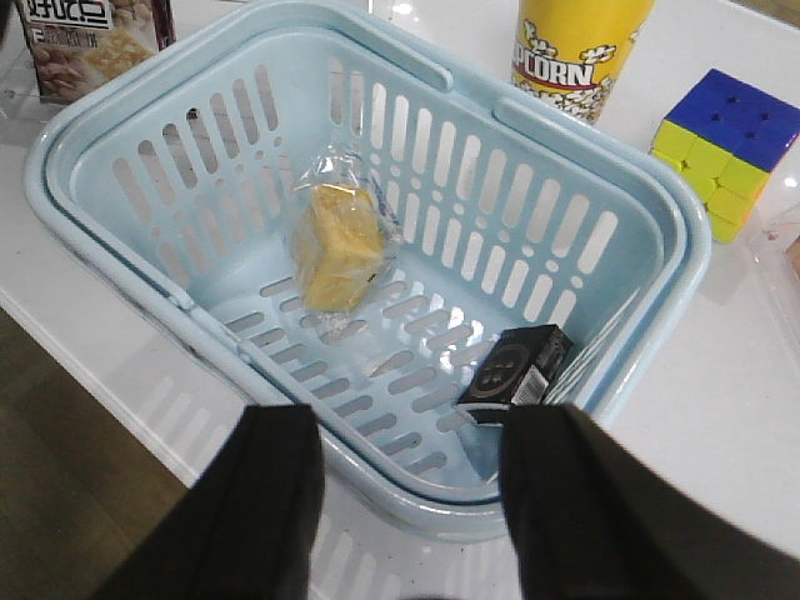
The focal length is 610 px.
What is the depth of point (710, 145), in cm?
47.7
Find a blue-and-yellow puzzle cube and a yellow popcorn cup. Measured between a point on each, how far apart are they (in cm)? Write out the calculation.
Blue-and-yellow puzzle cube: at (726, 136), depth ≈ 48.0 cm
Yellow popcorn cup: at (573, 46), depth ≈ 49.4 cm
Gap in the image plane ≈ 13.7 cm
Depth gap = 49.4 − 48.0 = 1.4 cm
Distance = √(gap in the image plane² + depth gap²) = √(13.7² + 1.4²) = 13.8 cm
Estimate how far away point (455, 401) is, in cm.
44.0
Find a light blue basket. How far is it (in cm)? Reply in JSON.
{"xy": [538, 221], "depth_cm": 39.3}
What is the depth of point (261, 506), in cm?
8.4
